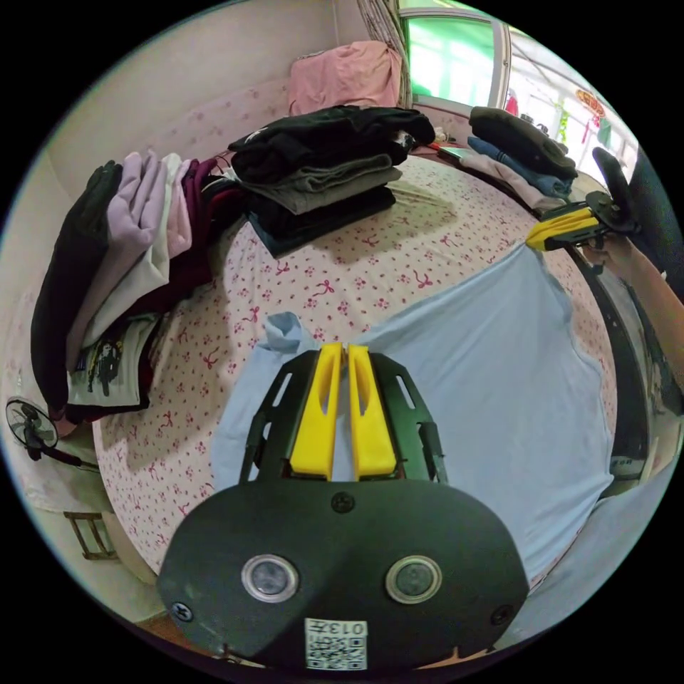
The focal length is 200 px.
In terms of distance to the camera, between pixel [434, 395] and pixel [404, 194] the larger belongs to pixel [404, 194].
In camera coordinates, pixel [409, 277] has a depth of 11.1 in.
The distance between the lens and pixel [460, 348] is 9.4 in.
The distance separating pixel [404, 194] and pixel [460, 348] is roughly 14.8 in.
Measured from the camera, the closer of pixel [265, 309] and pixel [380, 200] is pixel [265, 309].
